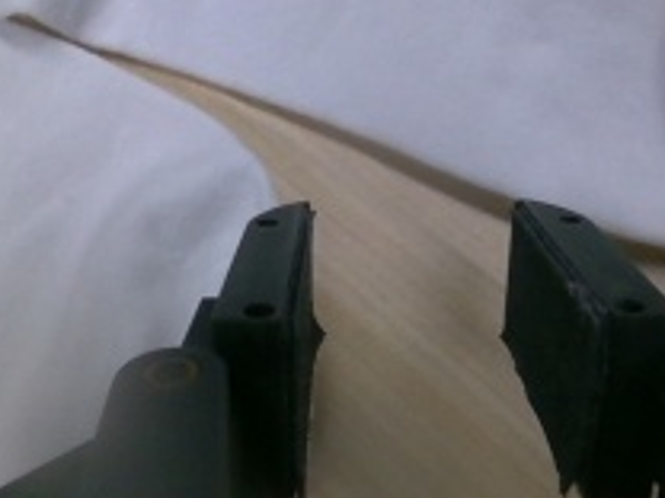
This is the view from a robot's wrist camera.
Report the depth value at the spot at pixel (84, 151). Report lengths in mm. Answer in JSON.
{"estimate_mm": 144}
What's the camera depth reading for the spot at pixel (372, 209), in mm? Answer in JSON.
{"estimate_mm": 138}
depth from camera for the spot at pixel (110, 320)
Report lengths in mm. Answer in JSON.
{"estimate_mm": 140}
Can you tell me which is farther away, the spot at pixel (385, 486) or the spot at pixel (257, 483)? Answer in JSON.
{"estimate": "spot at pixel (385, 486)"}
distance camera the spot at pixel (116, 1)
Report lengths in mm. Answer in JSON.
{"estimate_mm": 147}
